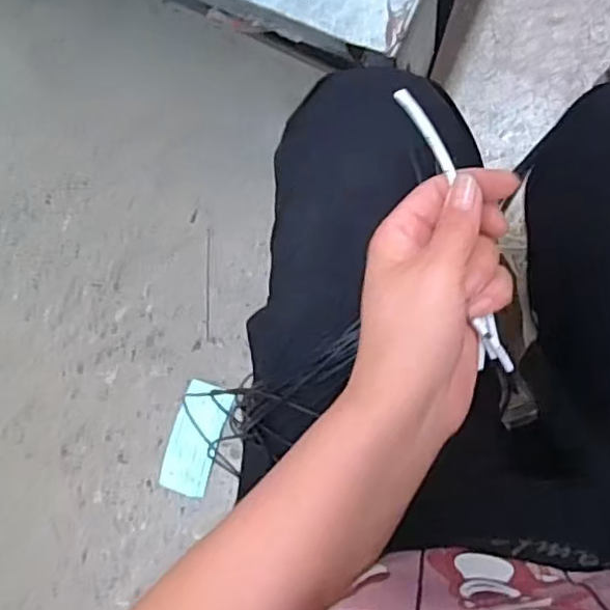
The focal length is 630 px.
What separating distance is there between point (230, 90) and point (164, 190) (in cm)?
16.5

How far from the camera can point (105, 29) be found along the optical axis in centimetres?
84.6

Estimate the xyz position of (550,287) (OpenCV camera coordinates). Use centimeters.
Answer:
(16.0, -1.2, 39.8)

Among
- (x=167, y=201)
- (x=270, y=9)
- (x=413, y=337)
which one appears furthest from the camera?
(x=167, y=201)

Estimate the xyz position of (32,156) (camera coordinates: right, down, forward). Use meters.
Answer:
(-0.367, -0.212, 0.904)

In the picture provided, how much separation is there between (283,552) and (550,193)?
0.257m

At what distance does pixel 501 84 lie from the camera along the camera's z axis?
2.477ft

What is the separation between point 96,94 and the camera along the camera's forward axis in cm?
87.3

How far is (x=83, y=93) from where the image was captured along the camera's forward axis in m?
0.880

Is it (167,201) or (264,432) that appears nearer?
(264,432)

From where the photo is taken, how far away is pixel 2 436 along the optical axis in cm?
94.0

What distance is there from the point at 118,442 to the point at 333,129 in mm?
641

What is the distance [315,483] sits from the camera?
0.304 meters

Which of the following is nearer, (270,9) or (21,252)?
(270,9)

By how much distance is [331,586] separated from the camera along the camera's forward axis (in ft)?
0.986

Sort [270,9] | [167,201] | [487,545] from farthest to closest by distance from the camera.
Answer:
[167,201], [270,9], [487,545]

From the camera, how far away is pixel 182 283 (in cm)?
88.1

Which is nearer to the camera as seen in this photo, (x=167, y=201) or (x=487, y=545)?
(x=487, y=545)

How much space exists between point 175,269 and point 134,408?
18.7cm

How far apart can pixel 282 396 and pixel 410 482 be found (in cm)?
11.2

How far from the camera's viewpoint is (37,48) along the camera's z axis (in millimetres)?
887

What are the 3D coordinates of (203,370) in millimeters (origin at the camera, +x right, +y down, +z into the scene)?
(-125, 76, 880)

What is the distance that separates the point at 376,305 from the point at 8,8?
842 millimetres
